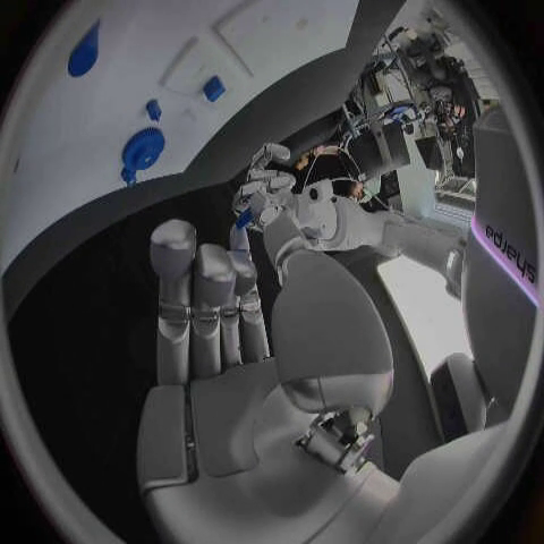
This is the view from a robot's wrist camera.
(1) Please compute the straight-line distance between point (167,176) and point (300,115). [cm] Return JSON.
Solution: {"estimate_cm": 41.2}
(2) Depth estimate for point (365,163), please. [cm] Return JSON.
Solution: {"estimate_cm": 88.1}
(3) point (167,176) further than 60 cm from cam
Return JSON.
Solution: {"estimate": false}
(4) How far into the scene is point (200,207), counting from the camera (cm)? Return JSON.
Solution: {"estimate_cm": 90.2}
